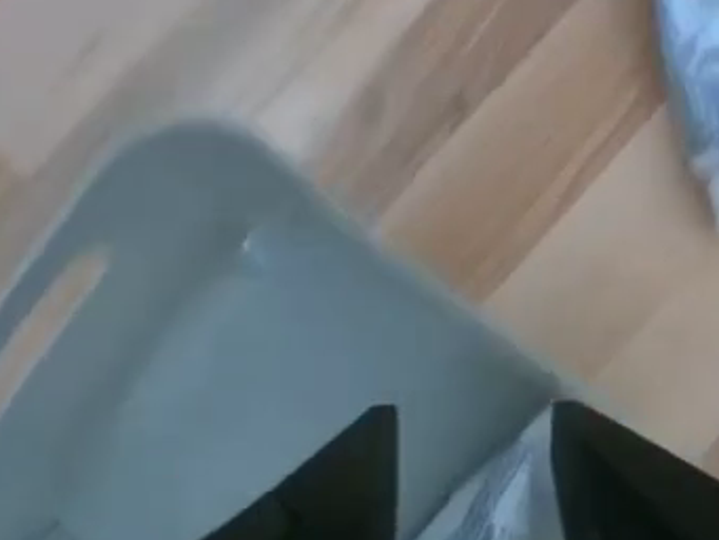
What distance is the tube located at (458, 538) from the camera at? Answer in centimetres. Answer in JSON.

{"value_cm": 20.6}

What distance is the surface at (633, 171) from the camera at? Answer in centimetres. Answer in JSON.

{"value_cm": 21.6}

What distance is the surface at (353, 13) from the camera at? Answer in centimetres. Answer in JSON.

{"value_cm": 21.8}

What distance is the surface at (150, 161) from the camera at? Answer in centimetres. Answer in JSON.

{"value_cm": 21.7}

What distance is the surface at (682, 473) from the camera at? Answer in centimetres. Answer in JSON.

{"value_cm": 7.4}

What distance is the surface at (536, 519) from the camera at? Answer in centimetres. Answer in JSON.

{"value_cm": 21.2}

